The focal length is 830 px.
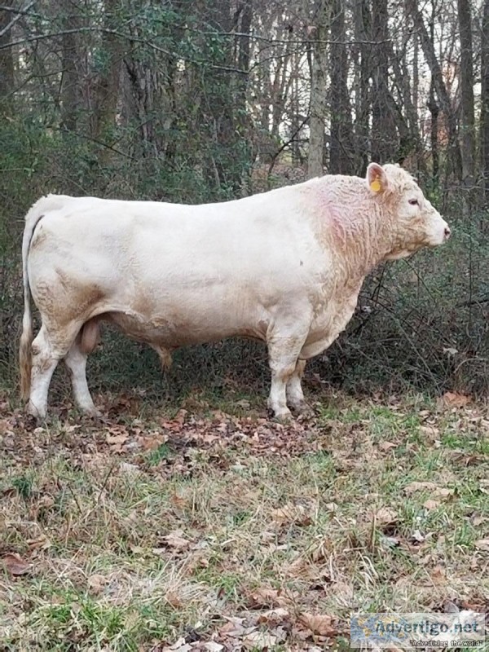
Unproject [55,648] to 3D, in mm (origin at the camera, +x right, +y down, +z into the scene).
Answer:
(-713, 1218, 3131)

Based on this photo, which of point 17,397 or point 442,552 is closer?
point 442,552

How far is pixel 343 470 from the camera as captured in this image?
534 cm

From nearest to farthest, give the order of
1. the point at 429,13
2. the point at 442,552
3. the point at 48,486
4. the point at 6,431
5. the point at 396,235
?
1. the point at 442,552
2. the point at 48,486
3. the point at 6,431
4. the point at 396,235
5. the point at 429,13

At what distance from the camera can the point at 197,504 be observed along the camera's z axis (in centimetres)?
468

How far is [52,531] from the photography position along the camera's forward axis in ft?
14.0

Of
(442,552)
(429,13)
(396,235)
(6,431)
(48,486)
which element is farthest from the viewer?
(429,13)

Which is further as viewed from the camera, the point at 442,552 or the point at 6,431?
the point at 6,431

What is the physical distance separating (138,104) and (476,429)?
6052 millimetres

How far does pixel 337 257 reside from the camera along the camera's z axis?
24.1ft

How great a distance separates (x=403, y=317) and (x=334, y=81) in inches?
253

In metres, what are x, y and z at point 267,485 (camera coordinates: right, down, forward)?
(0.14, 0.97, 5.04)

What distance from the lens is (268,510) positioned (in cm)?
459

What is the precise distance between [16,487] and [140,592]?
147 centimetres

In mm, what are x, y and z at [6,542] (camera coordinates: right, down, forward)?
(-1183, 1078, 4129)

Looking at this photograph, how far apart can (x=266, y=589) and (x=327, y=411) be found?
3666 mm

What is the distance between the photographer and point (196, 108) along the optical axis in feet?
31.0

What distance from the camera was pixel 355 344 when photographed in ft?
27.1

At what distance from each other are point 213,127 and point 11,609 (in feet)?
23.3

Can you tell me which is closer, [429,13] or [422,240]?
[422,240]

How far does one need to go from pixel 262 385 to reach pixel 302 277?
5.20 feet

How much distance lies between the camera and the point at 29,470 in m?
5.14

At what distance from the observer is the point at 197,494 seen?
480 cm
